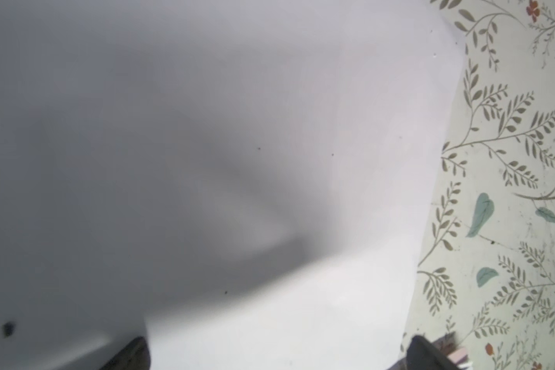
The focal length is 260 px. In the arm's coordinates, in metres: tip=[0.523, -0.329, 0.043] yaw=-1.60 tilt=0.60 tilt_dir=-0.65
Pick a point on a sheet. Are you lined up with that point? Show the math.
Sheet: pixel (174, 138)
Where the gripper would land if lowered straight down: (257, 327)
Error right in the picture ≈ -0.033 m
Error up in the picture ≈ 0.074 m
Picture right, in the arm's axes = (cos(yaw), sin(yaw)) = (cos(-1.60), sin(-1.60)) = (-0.029, -1.000)
Picture up, in the arm's axes = (-sin(yaw), cos(yaw)) = (1.000, -0.029)
Move = error right · picture right + error up · picture up = -0.033 · (-0.029, -1.000) + 0.074 · (1.000, -0.029) = (0.075, 0.031) m
New position = tip + move = (0.523, -0.329) + (0.075, 0.031) = (0.598, -0.298) m
Length of the move = √(0.075² + 0.031²) = 0.081 m
Lined up (within 0.02 m)? 0.081 ≥ 0.02, so no
